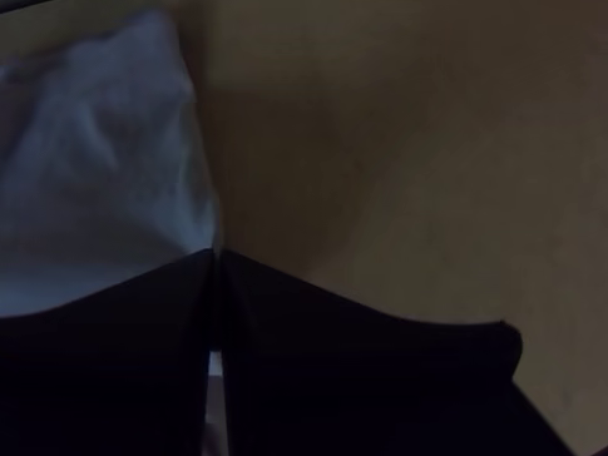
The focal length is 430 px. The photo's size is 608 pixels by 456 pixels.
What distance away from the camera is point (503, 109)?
18.7 centimetres

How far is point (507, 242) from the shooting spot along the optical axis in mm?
184

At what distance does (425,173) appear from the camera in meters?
0.180

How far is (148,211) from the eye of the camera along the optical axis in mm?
148

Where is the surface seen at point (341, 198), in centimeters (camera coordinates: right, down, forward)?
(1.5, -1.2, 17.4)

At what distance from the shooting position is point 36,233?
0.461 feet

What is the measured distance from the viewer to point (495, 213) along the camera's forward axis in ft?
0.603

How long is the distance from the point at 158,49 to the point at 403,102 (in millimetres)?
106

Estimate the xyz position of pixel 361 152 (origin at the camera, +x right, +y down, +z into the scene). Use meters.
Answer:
(0.024, -0.031, 0.176)

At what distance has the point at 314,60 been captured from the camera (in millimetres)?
176

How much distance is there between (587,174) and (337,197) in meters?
0.141

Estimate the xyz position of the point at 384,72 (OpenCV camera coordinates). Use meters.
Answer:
(0.037, -0.067, 0.180)

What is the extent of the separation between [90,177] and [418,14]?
164 millimetres

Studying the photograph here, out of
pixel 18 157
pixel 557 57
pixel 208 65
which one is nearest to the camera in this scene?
pixel 18 157

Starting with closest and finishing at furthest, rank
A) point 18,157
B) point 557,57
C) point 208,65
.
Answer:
1. point 18,157
2. point 208,65
3. point 557,57

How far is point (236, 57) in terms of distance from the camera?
17.1 cm

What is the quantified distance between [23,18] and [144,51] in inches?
3.17

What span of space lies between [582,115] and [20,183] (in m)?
0.273

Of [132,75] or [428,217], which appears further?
[428,217]

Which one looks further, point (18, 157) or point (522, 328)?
point (522, 328)

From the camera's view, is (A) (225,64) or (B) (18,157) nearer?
(B) (18,157)

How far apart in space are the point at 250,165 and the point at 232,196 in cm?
1.4

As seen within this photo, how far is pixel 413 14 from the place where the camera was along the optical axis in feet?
0.603
